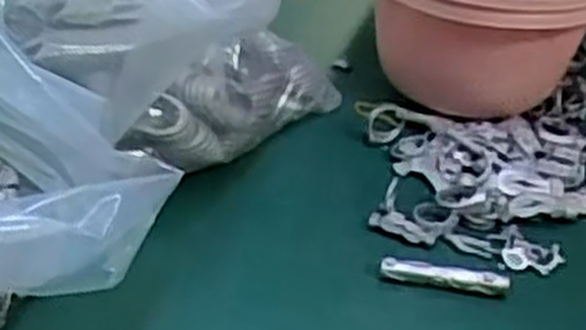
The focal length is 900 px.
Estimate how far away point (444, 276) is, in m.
0.434
